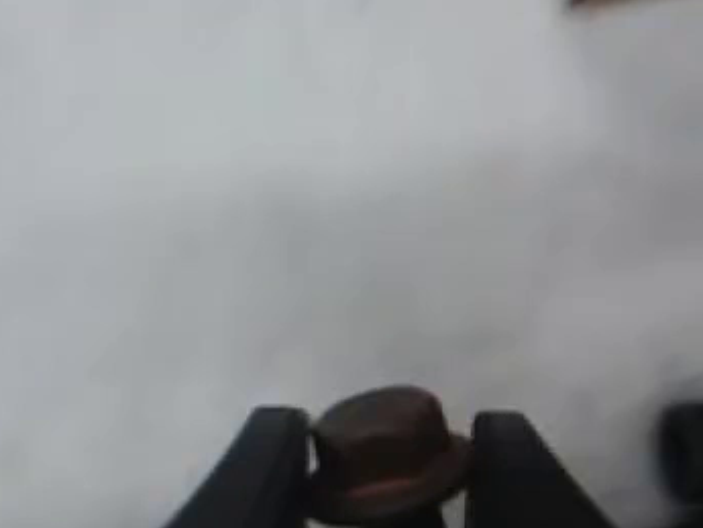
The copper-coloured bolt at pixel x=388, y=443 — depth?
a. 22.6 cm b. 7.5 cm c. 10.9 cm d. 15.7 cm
c.
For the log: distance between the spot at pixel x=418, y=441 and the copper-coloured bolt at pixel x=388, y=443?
0.3 cm
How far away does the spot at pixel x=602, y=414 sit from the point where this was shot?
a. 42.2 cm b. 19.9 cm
b.
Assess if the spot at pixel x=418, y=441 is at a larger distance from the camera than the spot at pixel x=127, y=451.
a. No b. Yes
a.
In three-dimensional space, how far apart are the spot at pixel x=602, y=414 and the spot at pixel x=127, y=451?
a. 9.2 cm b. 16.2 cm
a.
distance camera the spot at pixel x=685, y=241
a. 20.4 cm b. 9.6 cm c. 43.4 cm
a.
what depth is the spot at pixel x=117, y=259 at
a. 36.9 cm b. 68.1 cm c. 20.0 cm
c.
